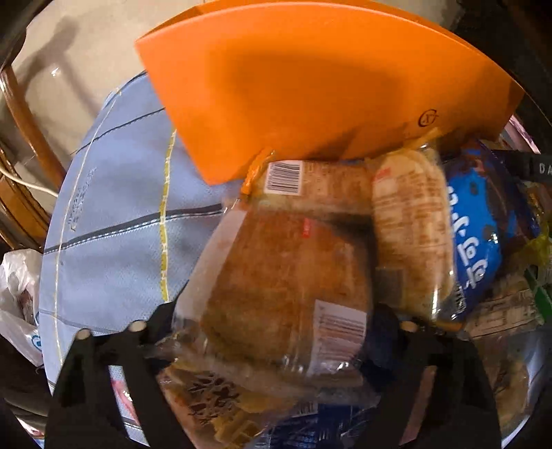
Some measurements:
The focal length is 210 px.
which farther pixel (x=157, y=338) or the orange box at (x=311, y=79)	orange box at (x=311, y=79)
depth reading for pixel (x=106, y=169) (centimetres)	17.1
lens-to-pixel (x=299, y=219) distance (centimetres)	10.6
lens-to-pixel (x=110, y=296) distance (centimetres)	11.7
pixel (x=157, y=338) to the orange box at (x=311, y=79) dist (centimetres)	12.5
